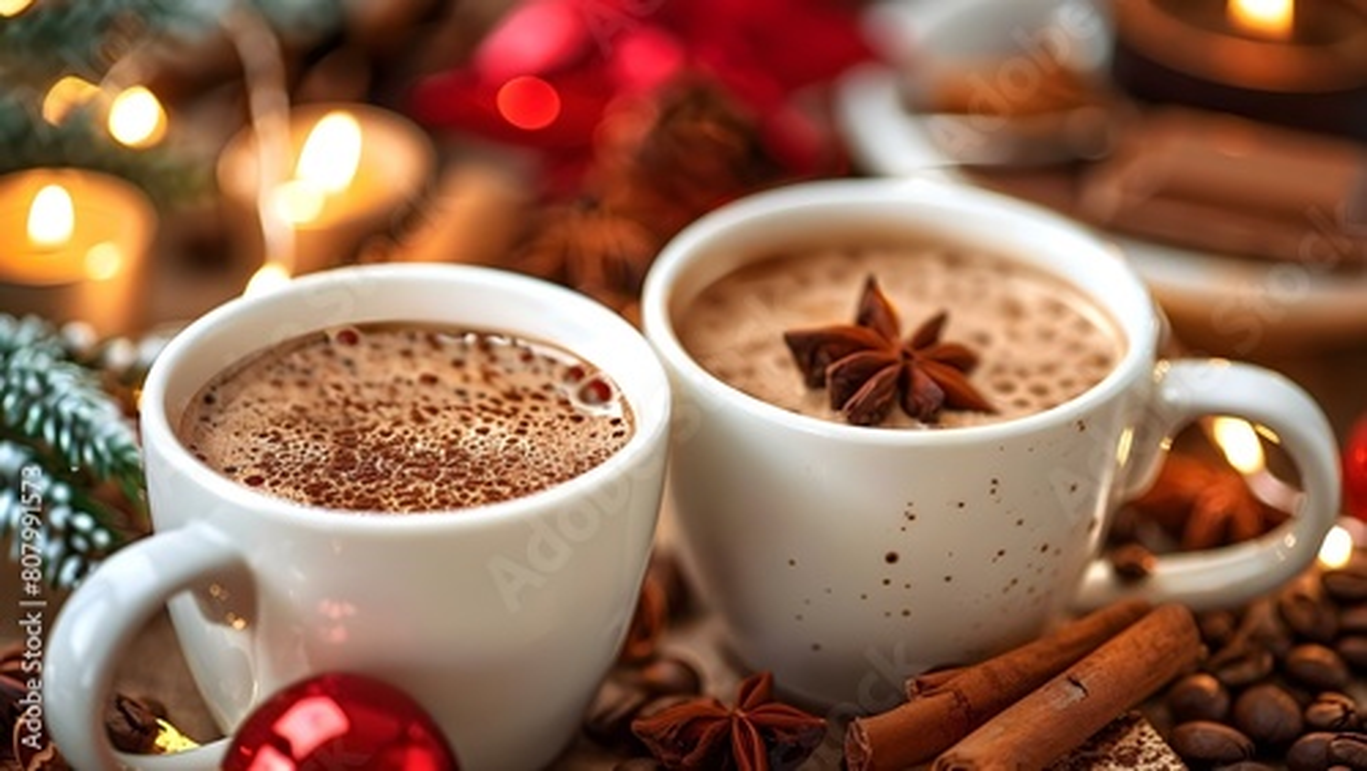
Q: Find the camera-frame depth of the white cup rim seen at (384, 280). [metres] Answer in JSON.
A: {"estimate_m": 0.465}
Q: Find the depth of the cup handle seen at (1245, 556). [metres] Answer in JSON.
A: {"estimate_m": 0.488}
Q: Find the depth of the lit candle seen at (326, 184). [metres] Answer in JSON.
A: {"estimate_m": 0.586}
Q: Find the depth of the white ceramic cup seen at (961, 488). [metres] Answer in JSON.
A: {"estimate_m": 0.442}
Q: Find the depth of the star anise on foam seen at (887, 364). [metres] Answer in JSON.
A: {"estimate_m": 0.462}
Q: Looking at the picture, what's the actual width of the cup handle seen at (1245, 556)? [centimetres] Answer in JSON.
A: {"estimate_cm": 3.4}
